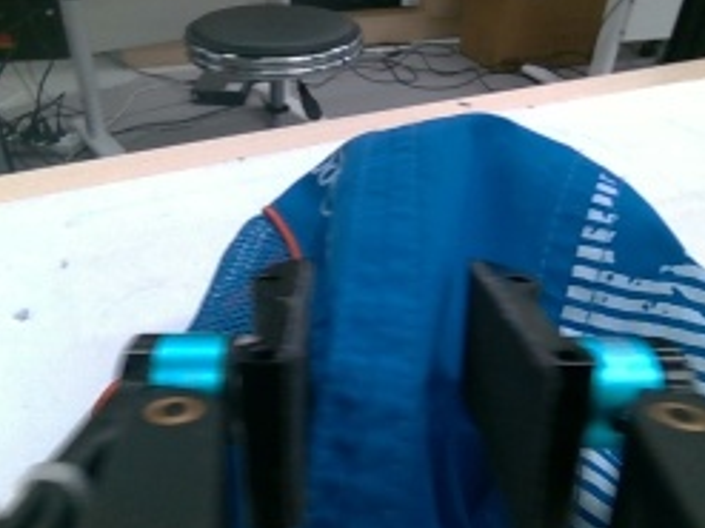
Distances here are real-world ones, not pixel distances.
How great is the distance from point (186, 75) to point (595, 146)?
2155mm

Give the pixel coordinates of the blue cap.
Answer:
[438,229]

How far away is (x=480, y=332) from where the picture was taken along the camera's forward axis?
9.8cm

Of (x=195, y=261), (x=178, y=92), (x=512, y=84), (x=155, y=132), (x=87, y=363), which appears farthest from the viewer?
(x=512, y=84)

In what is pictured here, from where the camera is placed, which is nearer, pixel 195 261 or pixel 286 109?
pixel 195 261

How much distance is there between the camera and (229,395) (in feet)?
0.245

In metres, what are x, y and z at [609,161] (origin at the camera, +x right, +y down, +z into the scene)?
(0.143, -0.057, 0.354)

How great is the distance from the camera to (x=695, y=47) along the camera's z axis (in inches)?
46.61

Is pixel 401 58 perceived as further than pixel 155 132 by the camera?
Yes

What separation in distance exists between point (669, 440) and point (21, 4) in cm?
270.9

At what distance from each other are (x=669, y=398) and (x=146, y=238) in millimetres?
236

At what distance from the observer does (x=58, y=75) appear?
7.510ft

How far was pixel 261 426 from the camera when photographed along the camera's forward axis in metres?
0.077

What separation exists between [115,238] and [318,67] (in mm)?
831

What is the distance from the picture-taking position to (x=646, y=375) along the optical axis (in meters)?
0.077

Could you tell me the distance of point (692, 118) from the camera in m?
0.415

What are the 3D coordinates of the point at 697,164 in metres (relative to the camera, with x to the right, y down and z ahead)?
(0.195, -0.056, 0.358)

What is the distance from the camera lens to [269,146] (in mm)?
382
